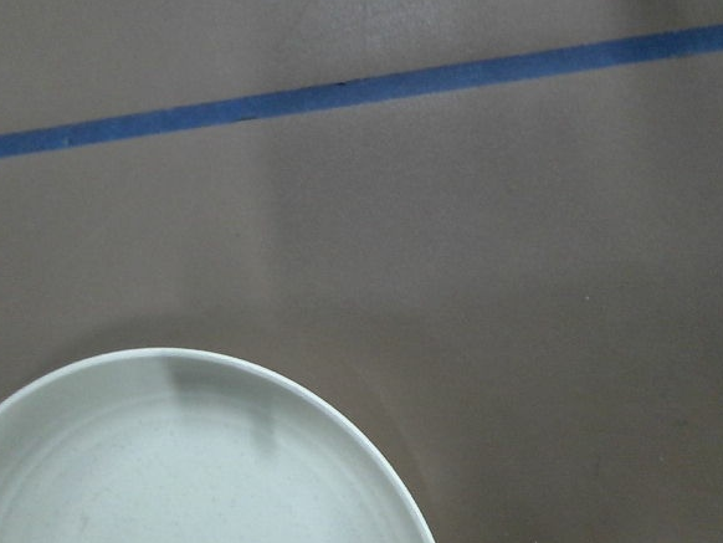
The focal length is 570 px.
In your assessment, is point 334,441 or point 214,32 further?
point 214,32

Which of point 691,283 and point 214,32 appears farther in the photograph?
point 214,32

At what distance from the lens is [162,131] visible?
23.4 centimetres

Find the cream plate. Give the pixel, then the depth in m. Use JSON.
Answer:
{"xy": [188, 475], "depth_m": 0.222}

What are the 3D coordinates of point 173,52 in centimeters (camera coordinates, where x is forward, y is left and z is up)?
(23.6, 7.7, 9.0)

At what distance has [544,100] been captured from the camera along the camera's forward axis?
0.718 feet

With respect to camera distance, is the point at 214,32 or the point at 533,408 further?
the point at 214,32

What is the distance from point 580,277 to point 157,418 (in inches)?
6.65

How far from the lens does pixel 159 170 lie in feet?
0.765

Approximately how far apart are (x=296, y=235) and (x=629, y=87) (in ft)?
0.452

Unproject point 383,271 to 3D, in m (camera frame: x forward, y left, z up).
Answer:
(0.221, -0.008, 0.000)

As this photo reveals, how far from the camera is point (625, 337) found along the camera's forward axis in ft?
0.689

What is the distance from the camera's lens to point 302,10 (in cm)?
23.2

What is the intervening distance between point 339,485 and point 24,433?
0.391 feet

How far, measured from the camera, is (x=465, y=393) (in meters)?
0.215

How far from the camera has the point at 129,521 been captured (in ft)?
0.734

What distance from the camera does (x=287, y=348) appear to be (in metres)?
0.223

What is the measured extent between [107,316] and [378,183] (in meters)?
0.121
